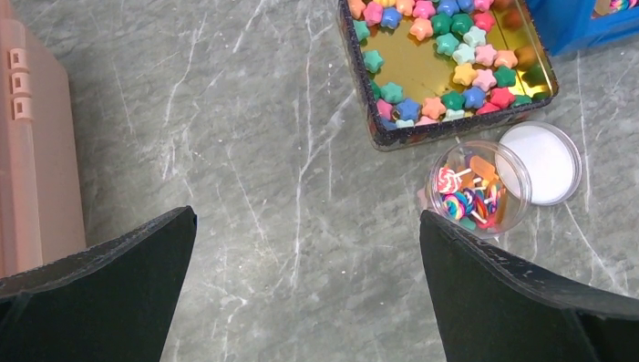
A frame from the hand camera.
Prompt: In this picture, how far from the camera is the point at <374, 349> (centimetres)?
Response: I'd estimate 35.2 centimetres.

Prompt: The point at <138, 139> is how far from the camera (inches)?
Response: The camera is 15.3 inches from the point at <138, 139>.

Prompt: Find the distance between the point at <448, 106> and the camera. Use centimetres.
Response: I'd estimate 38.6 centimetres.

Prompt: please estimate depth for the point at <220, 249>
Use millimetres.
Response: I'd say 368 millimetres.

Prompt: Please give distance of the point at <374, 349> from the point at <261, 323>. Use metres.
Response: Close to 0.103 metres.

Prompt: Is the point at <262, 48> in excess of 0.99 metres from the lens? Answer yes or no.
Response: no

